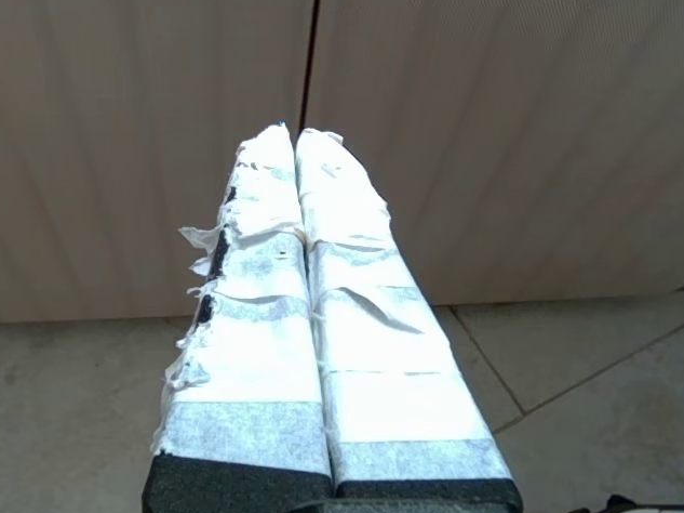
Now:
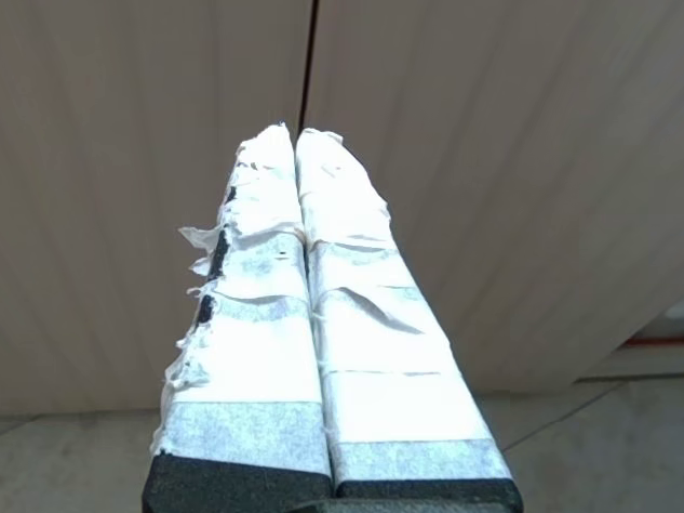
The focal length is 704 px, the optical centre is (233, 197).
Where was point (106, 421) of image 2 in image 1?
[64, 339]
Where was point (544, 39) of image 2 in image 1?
out of view
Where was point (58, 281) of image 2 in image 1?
out of view
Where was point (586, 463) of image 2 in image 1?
out of view
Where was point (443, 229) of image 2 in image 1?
out of view
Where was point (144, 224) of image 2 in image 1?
out of view
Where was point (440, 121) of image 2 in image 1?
out of view
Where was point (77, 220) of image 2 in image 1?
out of view
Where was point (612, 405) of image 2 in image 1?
out of view
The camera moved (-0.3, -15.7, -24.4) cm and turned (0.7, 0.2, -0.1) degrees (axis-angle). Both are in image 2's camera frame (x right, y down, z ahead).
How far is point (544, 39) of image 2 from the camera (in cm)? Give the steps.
Same point in image 1: out of view, so can't triangulate
Depth by eye ≈ 38.1 cm
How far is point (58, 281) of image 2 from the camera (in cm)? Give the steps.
Same point in image 1: out of view, so can't triangulate
Depth by eye ≈ 60.6 cm
